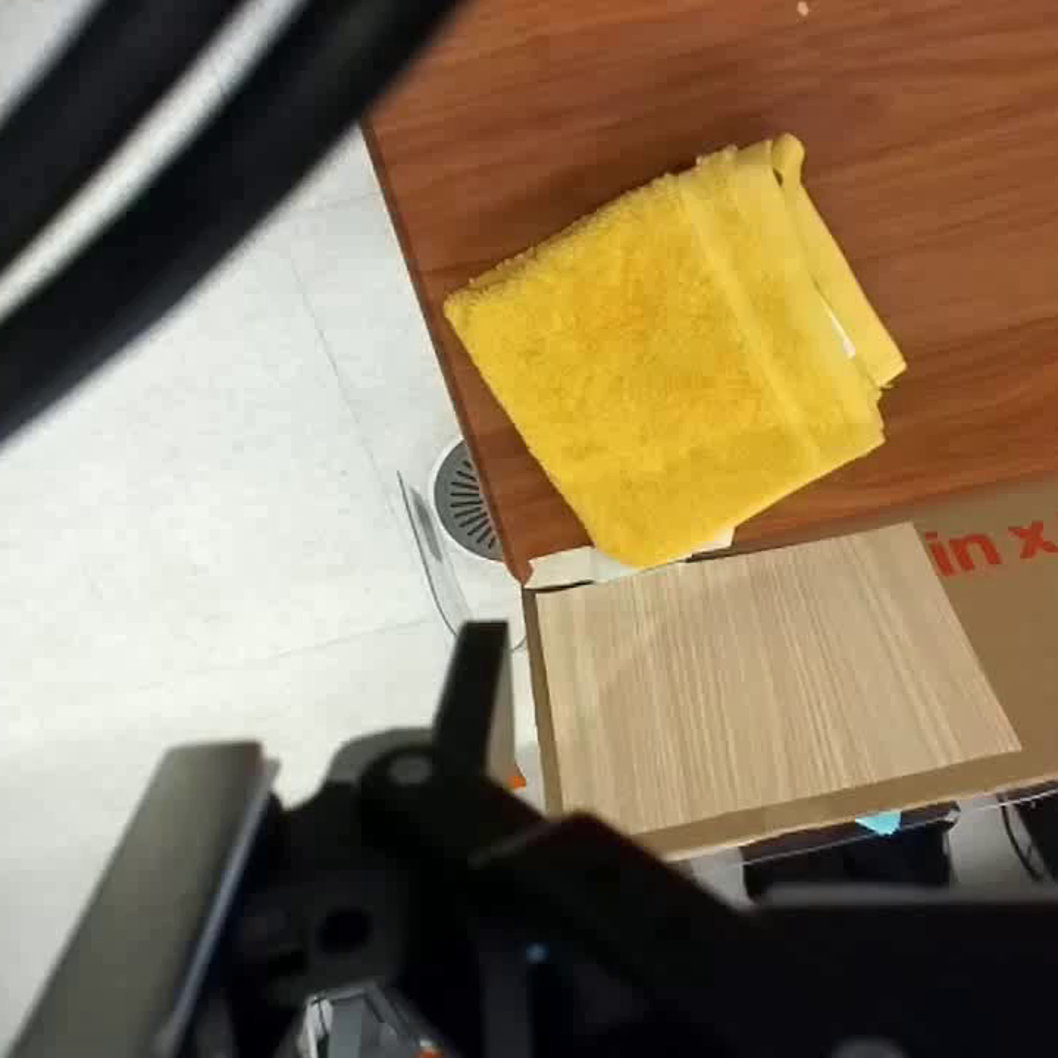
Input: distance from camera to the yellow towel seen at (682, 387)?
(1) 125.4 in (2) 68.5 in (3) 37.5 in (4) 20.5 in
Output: 4
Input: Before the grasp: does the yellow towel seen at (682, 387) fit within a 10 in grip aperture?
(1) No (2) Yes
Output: 2
